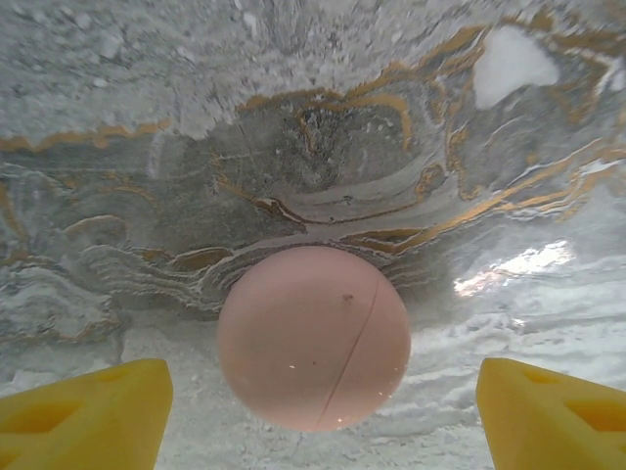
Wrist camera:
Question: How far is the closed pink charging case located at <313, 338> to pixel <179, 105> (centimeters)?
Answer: 6.5 cm.

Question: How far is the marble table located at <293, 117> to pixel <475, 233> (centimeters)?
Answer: 5.9 cm.

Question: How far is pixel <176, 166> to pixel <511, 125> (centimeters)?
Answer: 8.7 cm.

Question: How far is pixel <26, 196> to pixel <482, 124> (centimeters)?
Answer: 11.9 cm.

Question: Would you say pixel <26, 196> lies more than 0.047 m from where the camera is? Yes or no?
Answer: Yes.

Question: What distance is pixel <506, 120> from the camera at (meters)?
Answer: 0.099 m.

